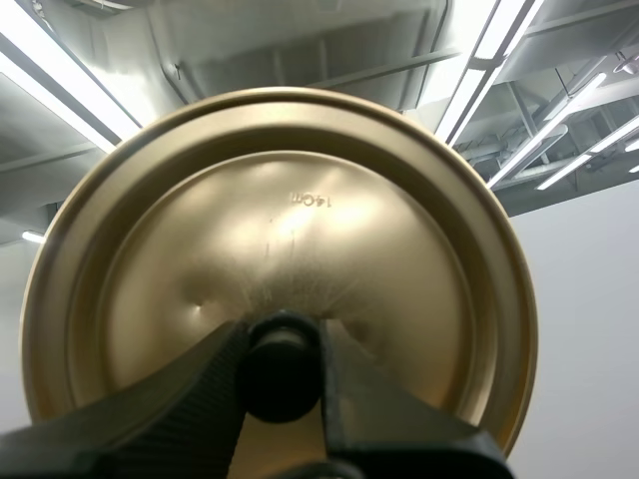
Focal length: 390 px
**What depth does the camera see the spot at (11, 129) at in centimetres?**
200 cm

**Let me know the depth of the spot at (429, 25). (Unit: centimetres)**
195 cm

**How far off is the spot at (597, 135) from whoever took this picture in centimetres?**
404 cm

**Which one is farther, camera-wise: the spot at (222, 39) or the spot at (22, 251)?**
The spot at (22, 251)

**Report the depth value at the spot at (161, 84). (Unit: centimetres)**
194 cm

**Could you estimate how far the spot at (114, 116) is from the camera in centimetres?**
180 cm

**Roughly how far is the spot at (429, 25) from the spot at (222, 39) in the actual scene in centimetres?**
103 cm

